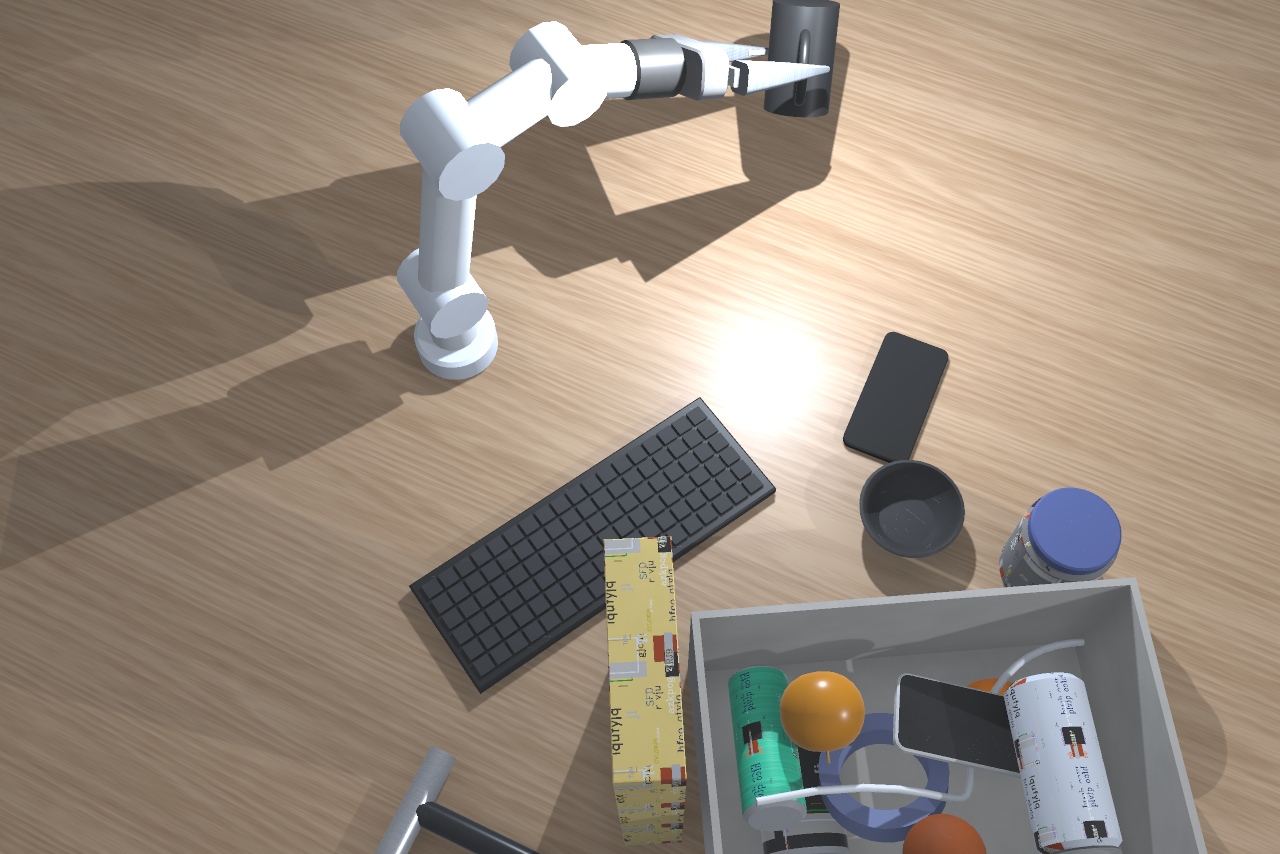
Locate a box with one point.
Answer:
(645, 690)

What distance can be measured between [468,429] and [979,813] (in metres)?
0.63

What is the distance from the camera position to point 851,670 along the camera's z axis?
1.23m

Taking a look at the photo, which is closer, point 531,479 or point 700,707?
point 700,707

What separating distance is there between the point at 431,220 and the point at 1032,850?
31.09 inches

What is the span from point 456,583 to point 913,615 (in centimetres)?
44.4

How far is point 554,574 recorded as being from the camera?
1269 millimetres

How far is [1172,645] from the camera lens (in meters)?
1.24

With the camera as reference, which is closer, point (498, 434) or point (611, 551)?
point (611, 551)

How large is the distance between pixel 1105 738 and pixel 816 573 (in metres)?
0.30

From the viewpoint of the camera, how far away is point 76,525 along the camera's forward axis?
131.6 cm

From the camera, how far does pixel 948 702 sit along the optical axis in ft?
3.57

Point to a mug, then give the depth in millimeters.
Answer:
(803, 44), 1284 millimeters

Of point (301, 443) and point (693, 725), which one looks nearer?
point (693, 725)

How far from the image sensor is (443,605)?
125.4 centimetres

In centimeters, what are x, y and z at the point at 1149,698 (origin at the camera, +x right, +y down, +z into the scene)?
(42.3, 22.6, 106.8)

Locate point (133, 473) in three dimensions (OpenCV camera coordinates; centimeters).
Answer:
(-52.8, 4.9, 134.1)

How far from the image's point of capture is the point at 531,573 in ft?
4.16

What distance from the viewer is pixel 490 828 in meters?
1.18
